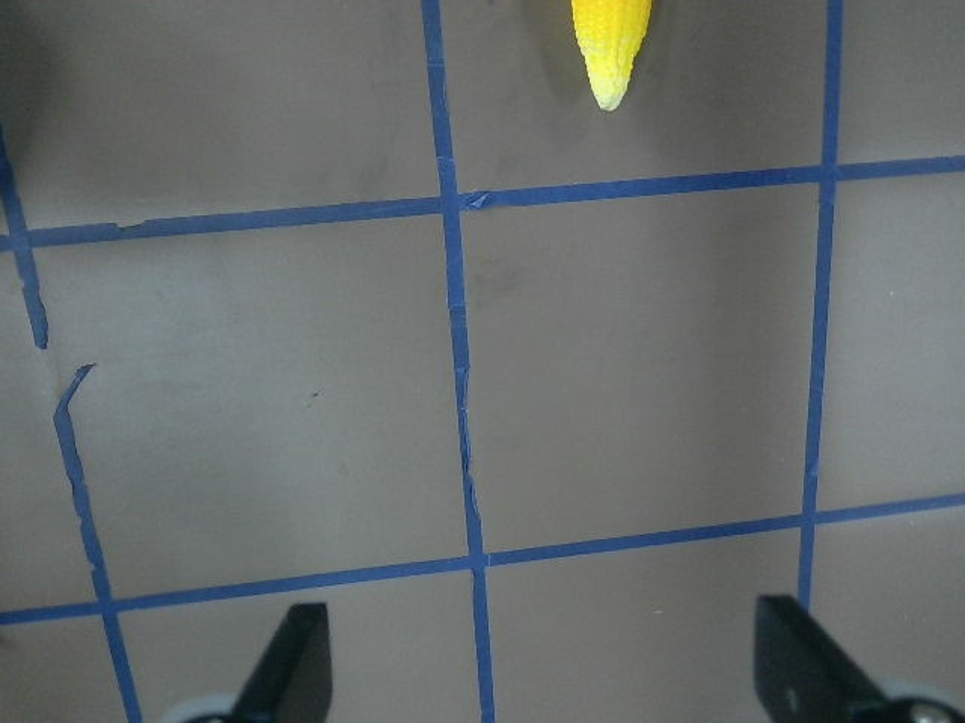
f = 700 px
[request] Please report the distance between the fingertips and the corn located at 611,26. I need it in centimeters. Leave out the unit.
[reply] 31.4
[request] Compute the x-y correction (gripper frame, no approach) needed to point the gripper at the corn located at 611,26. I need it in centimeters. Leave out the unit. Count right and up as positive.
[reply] (5.1, 21.1)
